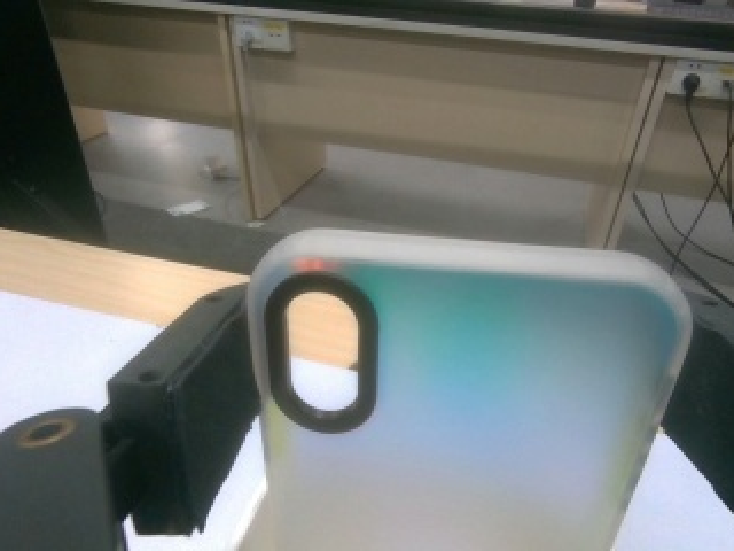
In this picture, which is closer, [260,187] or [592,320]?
[592,320]

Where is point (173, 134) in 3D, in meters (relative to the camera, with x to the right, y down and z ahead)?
(-0.962, -0.706, 2.570)

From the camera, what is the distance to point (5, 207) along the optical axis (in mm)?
1360

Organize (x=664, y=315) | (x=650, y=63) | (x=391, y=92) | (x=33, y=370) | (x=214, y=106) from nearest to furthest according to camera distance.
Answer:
(x=664, y=315)
(x=33, y=370)
(x=650, y=63)
(x=391, y=92)
(x=214, y=106)

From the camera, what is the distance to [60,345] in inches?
13.35

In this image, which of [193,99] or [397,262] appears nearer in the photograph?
[397,262]

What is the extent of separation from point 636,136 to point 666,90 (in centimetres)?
12.8

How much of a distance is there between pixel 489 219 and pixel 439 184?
1.132ft

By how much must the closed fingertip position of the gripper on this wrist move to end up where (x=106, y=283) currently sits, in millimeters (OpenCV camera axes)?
(-229, 0, 313)

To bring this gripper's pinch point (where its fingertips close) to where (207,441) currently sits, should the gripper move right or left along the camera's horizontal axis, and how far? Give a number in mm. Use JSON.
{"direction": "left", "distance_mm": 42}

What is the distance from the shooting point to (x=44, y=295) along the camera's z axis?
0.407 meters

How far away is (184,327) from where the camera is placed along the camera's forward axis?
8.3 cm

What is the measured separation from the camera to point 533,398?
0.261 feet

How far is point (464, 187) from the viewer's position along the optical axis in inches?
81.89

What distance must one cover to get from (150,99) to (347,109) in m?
0.694

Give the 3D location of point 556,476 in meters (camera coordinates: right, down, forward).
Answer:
(0.034, 0.036, 0.086)

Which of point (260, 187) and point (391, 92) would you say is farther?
point (260, 187)

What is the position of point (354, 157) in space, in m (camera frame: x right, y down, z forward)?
(-0.053, -0.550, 2.337)

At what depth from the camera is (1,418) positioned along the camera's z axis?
11.41 inches

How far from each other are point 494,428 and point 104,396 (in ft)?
0.931

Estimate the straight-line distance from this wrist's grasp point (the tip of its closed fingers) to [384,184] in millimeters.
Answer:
2028

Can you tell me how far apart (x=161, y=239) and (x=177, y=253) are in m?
0.117

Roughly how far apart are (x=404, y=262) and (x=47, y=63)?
4.518 feet

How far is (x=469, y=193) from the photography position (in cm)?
202.4

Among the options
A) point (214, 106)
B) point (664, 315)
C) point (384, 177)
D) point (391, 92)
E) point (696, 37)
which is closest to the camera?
point (664, 315)

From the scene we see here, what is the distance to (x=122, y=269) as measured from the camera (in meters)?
0.443

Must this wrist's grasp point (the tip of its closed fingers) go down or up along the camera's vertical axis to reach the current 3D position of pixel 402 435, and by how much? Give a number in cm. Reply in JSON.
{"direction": "down", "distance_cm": 2.1}
